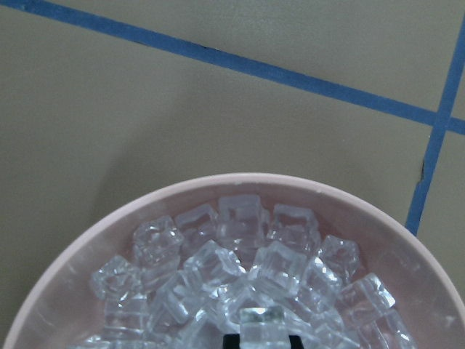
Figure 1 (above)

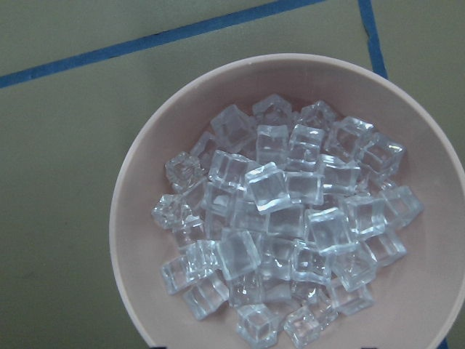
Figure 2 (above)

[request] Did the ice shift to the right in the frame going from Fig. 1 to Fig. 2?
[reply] yes
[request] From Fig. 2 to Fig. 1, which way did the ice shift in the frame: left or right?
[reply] left
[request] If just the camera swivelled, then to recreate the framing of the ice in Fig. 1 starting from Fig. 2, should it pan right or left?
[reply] right
